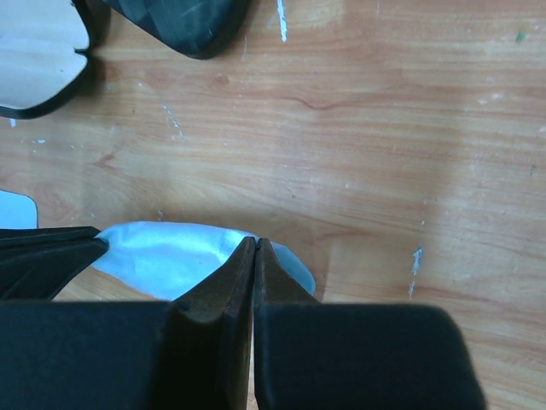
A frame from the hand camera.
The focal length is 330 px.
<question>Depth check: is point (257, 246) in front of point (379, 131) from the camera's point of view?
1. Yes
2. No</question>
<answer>1. Yes</answer>
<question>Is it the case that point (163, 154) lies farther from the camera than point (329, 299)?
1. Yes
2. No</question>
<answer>1. Yes</answer>
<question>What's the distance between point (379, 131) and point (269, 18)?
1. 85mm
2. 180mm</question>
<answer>1. 85mm</answer>
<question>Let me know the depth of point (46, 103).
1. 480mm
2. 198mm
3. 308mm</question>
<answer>2. 198mm</answer>
